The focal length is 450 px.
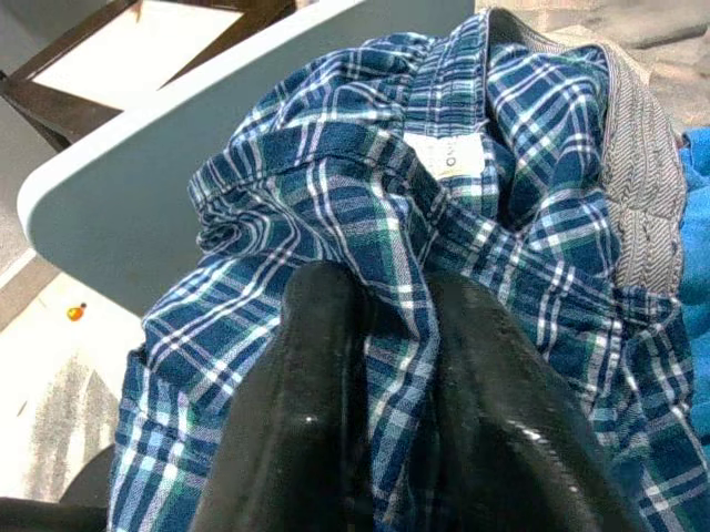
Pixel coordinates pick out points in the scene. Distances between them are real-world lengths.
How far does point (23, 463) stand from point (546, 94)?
1.09m

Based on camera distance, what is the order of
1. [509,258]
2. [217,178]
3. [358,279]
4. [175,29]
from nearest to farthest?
[358,279]
[509,258]
[217,178]
[175,29]

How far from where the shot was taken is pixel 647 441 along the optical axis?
0.331ft

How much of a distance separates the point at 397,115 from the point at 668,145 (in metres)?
0.09

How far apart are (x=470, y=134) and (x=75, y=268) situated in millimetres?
275

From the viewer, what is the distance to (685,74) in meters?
1.12

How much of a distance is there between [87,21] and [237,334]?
3.243ft

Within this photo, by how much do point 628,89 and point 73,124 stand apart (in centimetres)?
73.4

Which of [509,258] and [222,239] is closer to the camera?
[509,258]

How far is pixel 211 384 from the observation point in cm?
10.5

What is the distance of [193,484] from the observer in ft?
0.32

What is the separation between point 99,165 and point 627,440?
11.88 inches

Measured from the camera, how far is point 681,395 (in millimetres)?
109

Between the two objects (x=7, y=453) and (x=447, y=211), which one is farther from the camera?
(x=7, y=453)

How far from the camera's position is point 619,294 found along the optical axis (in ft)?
0.41

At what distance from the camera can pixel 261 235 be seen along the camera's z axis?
125 mm

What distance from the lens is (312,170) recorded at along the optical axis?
0.325 ft

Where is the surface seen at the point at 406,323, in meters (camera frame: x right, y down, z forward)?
(0.008, 0.010, 0.077)

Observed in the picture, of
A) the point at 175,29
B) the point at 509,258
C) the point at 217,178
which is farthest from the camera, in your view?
the point at 175,29

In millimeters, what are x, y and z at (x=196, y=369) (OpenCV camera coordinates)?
(-39, 25, 106)

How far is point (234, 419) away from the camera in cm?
6.2

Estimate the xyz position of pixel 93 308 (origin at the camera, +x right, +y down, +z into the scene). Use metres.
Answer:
(-0.601, 0.101, 1.006)

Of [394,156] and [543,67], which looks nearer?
[394,156]
